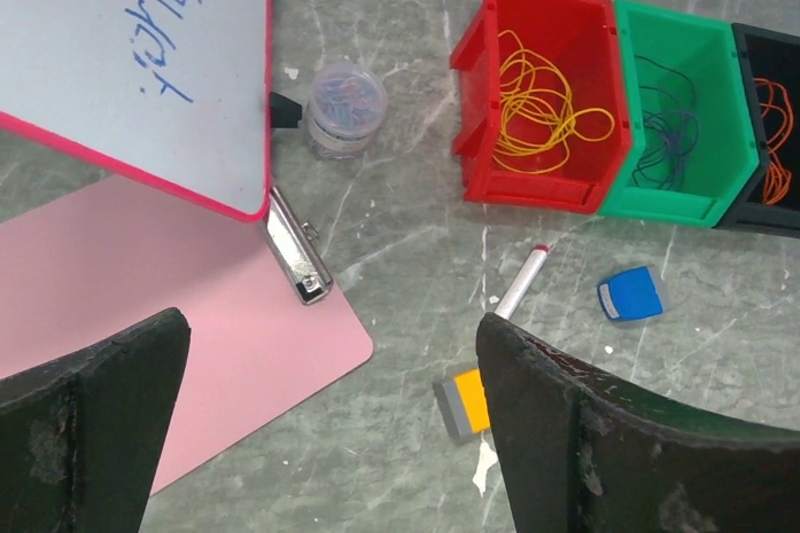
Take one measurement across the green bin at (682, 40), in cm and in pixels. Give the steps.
True size ≈ 18.5 cm
Opposite edges: (676, 222), (691, 15)
Apparent size = √((691 - 676)² + (222 - 15)²) = 208 px
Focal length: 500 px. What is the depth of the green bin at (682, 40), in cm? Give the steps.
Depth = focal length × true size / apparent size = 500 × 18.5 / 208 = 44.5 cm
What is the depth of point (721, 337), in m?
0.452
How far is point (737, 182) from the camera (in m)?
0.418
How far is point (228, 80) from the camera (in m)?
0.346
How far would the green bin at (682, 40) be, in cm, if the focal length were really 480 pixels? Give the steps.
Depth = focal length × true size / apparent size = 480 × 18.5 / 208 = 42.7 cm
